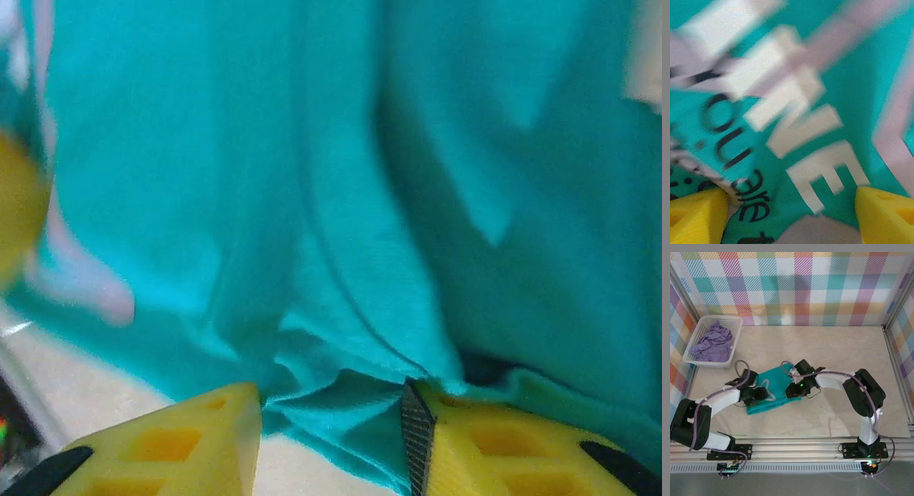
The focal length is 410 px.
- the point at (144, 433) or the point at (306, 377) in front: The point at (144, 433).
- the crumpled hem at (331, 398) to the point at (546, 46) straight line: 88 mm.
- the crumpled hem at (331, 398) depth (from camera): 104 mm.
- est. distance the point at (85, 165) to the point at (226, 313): 72 mm.
